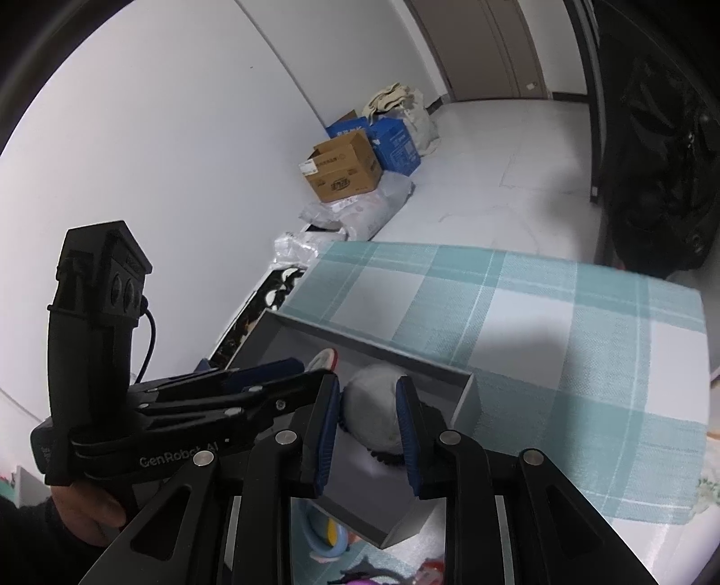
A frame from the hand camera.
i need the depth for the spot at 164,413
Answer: Approximately 9.2 cm
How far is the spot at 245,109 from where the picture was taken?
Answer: Approximately 79.0 cm
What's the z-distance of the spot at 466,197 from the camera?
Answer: Approximately 96.9 cm
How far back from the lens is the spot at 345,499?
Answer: Approximately 16.4 cm
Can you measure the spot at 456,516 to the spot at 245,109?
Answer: Approximately 122.6 cm
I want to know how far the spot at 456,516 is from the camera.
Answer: Approximately 4.7 cm
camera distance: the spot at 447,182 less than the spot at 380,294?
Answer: No
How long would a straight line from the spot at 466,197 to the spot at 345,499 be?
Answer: Approximately 107.0 cm
